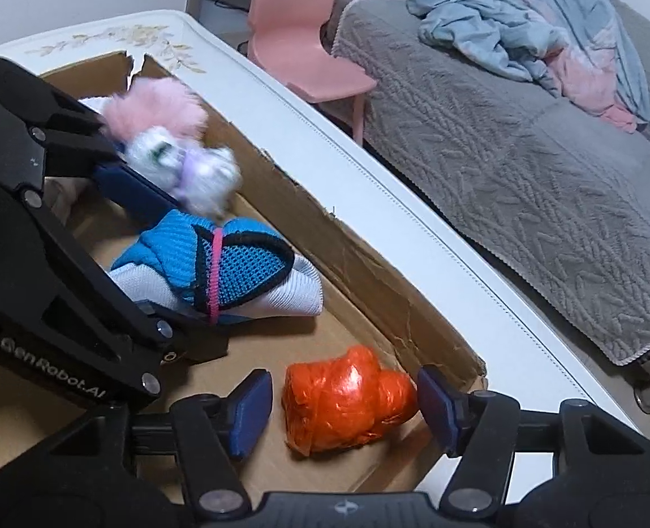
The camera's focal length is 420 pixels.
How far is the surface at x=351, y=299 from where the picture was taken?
20.9 centimetres
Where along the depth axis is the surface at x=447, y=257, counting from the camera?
27.5 centimetres
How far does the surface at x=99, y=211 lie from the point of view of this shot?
21.8 centimetres
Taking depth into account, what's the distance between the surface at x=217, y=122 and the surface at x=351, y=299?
13.1 centimetres
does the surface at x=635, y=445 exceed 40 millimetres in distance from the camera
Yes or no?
yes
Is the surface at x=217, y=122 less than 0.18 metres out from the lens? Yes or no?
no
